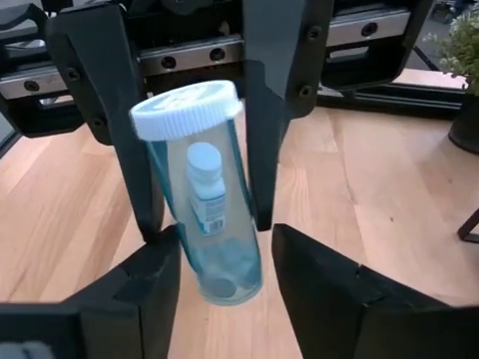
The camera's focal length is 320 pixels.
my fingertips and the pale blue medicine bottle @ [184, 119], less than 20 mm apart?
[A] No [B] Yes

[A]

